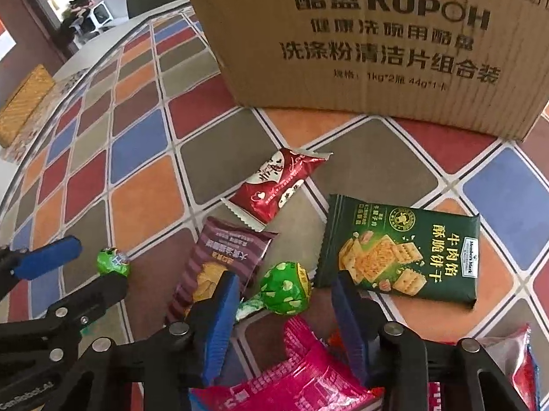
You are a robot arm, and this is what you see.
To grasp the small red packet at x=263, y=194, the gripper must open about 0.9 inches.
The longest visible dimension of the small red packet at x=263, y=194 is 2.1 inches.
